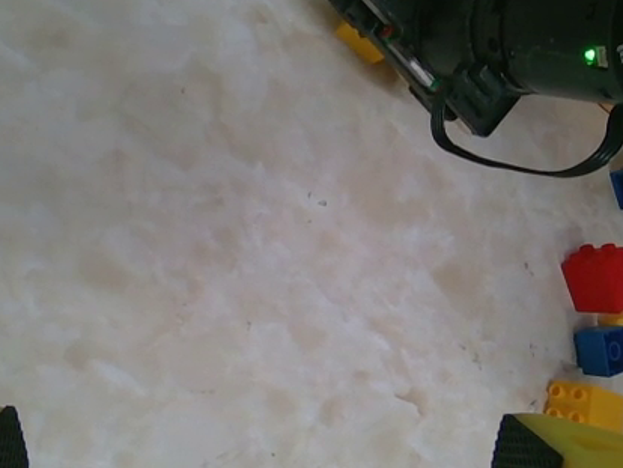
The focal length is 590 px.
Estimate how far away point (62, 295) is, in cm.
26.3
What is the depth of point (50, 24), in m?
0.27
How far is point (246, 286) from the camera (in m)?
0.31
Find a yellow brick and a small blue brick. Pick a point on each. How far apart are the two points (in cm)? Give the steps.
Yellow brick: pixel (577, 402), depth ~ 39.3 cm
Small blue brick: pixel (604, 354), depth ~ 41.2 cm
Offset in the image plane ~ 4.1 cm
Depth offset = 41.2 - 39.3 = 1.9 cm
Straight-line distance = sqrt(offset in the image plane**2 + depth offset**2) = sqrt(4.1**2 + 1.9**2) = 4.5 cm
